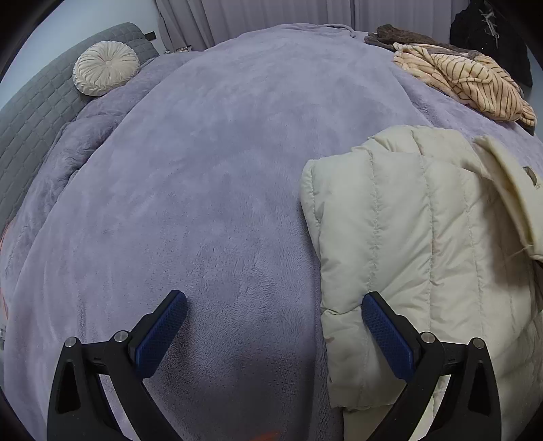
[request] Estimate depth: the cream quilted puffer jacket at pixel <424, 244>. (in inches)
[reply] 4.0
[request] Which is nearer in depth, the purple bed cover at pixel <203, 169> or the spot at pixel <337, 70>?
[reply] purple bed cover at pixel <203, 169>
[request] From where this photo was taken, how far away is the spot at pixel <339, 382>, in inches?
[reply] 3.4
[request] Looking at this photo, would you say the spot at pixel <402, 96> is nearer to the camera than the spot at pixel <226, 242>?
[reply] No
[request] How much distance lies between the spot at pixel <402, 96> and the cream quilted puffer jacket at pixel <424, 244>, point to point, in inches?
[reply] 10.5
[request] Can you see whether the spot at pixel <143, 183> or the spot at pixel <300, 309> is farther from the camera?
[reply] spot at pixel <143, 183>
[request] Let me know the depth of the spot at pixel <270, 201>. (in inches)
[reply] 6.4
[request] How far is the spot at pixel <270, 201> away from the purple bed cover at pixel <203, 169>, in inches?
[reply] 3.2
